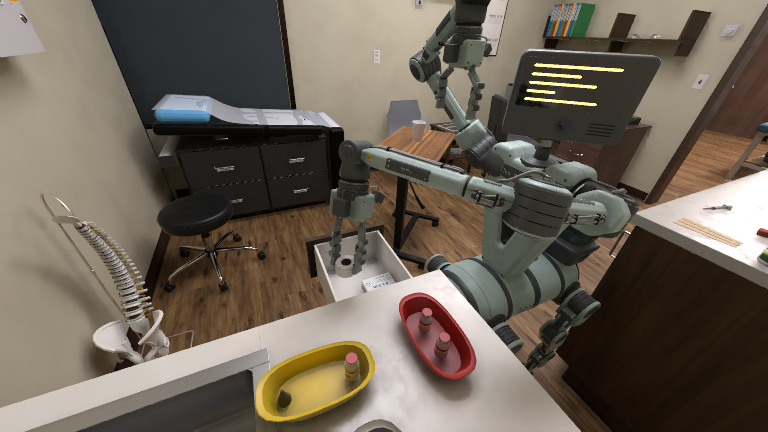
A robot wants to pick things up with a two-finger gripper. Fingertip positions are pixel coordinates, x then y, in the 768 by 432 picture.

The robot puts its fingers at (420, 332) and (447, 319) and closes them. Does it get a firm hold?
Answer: No

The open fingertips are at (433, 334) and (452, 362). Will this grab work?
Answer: Yes

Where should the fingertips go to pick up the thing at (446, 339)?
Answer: [[430, 343], [453, 352]]

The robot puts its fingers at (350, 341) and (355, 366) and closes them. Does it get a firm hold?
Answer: No

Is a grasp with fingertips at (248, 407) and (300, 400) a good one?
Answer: Yes

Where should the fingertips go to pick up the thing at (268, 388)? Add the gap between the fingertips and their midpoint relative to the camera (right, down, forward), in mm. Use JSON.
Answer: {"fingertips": [[335, 377], [371, 343]], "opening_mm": 87, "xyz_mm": [-53, 257, 505]}

